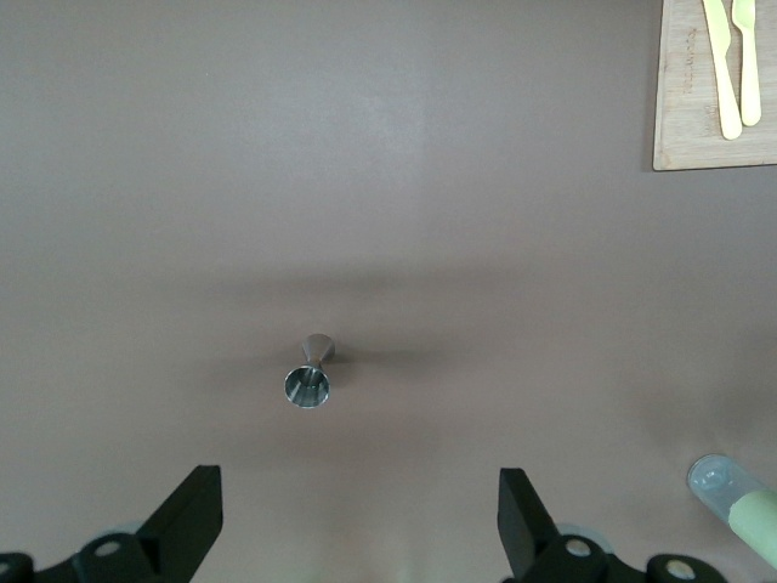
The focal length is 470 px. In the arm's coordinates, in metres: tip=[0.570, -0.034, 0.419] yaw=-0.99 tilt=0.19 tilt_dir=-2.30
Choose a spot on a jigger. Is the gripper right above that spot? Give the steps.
Jigger: pixel (306, 381)
Where the gripper would land: (366, 256)
Error right in the image ≈ -0.067 m
Error up in the image ≈ -0.113 m
Image right, in the arm's axes = (cos(yaw), sin(yaw)) = (cos(-0.99), sin(-0.99)) = (0.549, -0.836)
Image up, in the arm's axes = (-sin(yaw), cos(yaw)) = (0.836, 0.549)
Move = error right × image right + error up × image up = -0.067 × (0.549, -0.836) + (-0.113) × (0.836, 0.549) = (-0.131, -0.006) m
Goal = tip + move = (0.570, -0.034) + (-0.131, -0.006) = (0.439, -0.040) m
Length of the move = √((-0.131)² + (-0.006)²) = 0.131 m
Lined up (within 0.02 m)? 0.131 ≥ 0.02, so no
